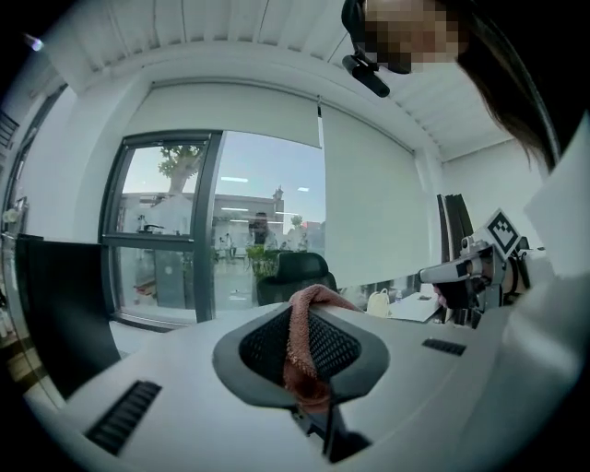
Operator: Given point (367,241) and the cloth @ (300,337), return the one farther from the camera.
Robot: Point (367,241)
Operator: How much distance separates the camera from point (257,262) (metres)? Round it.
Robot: Approximately 0.98 metres
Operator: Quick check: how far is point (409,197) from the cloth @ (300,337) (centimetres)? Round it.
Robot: Approximately 209 centimetres
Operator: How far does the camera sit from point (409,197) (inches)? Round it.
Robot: Approximately 58 inches
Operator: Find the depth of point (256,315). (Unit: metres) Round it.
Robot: Approximately 0.08 metres
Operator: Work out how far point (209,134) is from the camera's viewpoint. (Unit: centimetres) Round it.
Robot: Approximately 82 centimetres
